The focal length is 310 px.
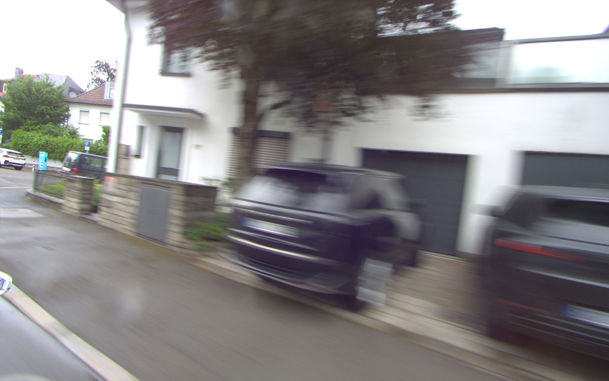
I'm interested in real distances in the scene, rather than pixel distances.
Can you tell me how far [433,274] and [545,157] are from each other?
3684 millimetres

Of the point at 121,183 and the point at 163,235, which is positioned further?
the point at 121,183

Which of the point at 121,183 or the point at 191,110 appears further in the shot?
the point at 191,110

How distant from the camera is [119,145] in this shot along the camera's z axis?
1030cm

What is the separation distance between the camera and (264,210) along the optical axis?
11.9 feet

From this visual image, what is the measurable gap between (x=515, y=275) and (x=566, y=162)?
5594 mm

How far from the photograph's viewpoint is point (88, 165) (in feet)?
56.3

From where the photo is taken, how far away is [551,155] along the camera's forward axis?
22.6ft

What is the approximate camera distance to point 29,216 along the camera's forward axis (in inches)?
312

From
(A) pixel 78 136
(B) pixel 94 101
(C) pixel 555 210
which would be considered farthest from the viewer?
(B) pixel 94 101

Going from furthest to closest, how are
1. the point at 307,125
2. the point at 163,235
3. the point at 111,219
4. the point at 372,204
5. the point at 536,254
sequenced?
1. the point at 111,219
2. the point at 163,235
3. the point at 307,125
4. the point at 372,204
5. the point at 536,254

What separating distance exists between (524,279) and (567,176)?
5.42 m

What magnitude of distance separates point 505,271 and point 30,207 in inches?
454

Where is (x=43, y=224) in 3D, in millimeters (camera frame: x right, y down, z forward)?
(-6042, 567, 7215)

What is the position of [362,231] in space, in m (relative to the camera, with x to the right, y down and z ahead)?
(0.66, 0.37, 3.65)

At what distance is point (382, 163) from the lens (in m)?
8.74

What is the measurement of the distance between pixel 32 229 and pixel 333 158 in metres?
7.19

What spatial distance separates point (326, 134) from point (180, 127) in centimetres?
518

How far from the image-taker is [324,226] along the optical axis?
3.27m

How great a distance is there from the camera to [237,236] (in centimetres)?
362

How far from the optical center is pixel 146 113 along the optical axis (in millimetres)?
9434

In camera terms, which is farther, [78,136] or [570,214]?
[78,136]

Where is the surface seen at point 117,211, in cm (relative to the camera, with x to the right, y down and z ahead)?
(-424, 27, 706)
